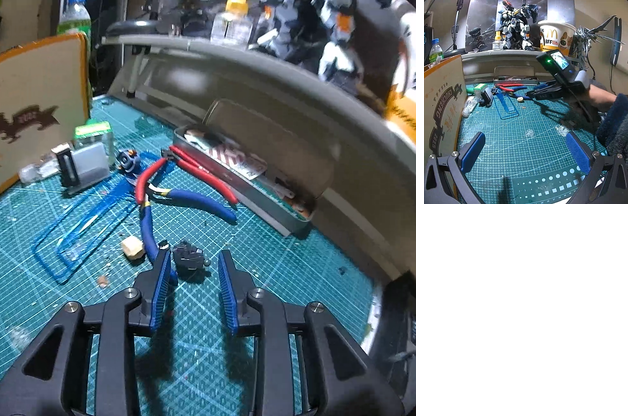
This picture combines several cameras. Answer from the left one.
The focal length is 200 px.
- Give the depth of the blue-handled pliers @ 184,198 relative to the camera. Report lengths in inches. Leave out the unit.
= 7.2
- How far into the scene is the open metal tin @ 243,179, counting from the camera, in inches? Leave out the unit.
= 7.9
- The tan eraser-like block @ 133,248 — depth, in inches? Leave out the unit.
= 5.4
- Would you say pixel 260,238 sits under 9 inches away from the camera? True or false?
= true
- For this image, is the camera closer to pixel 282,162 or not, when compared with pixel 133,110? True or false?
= true
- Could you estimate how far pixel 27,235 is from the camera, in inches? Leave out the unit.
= 4.8
